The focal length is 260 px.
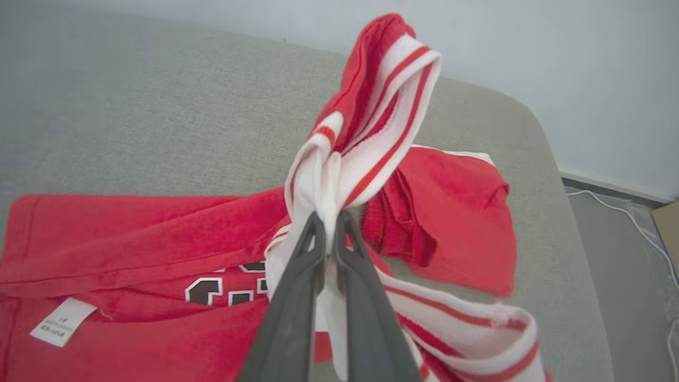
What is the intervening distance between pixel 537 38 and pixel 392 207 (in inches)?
19.09

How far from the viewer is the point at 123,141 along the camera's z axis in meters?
0.243

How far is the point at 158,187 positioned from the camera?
9.09 inches

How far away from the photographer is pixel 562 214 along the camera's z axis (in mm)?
328

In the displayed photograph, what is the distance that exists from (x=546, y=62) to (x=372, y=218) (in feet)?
1.727

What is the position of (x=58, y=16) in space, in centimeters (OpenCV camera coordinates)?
(-37.4, -23.2, 31.7)

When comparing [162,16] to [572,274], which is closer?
[572,274]

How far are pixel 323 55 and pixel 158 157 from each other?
0.257m

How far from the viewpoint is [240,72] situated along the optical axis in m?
0.316

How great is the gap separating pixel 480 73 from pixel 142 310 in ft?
2.101

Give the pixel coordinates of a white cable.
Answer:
(628, 212)

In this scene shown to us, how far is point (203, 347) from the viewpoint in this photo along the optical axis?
0.592 ft

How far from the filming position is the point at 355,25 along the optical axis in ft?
1.541

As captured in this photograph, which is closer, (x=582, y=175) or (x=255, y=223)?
(x=255, y=223)

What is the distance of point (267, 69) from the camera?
328 millimetres

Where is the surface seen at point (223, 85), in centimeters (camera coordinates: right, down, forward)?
(-13.5, -12.3, 30.0)

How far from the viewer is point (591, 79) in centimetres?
49.7

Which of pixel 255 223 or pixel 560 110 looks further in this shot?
pixel 560 110
